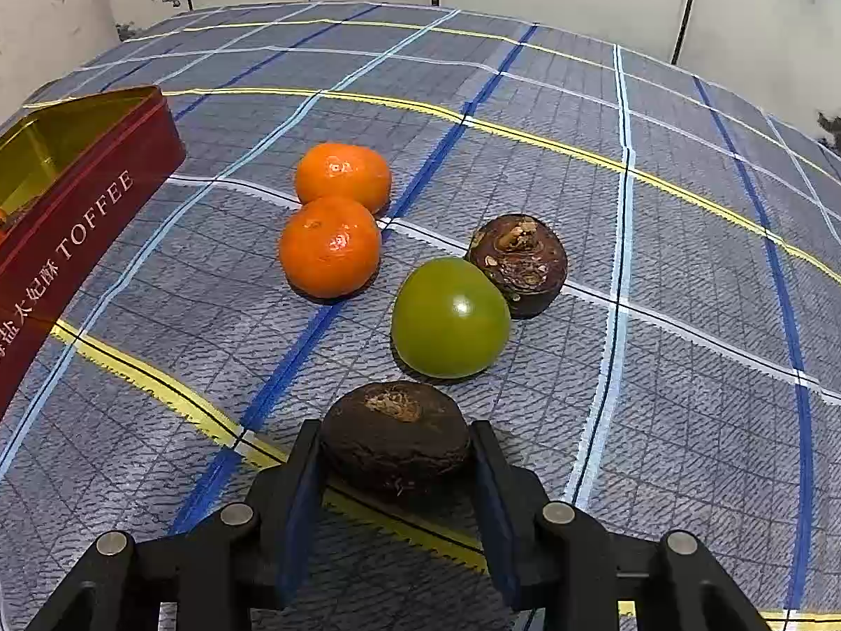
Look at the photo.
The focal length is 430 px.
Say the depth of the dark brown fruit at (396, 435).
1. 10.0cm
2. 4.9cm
1
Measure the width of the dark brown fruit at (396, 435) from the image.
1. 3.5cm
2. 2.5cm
1
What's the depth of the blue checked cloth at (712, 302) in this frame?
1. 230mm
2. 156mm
2
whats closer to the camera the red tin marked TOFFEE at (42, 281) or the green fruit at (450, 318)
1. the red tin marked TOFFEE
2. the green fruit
2
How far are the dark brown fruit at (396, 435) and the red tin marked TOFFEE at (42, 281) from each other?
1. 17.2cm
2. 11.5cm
1
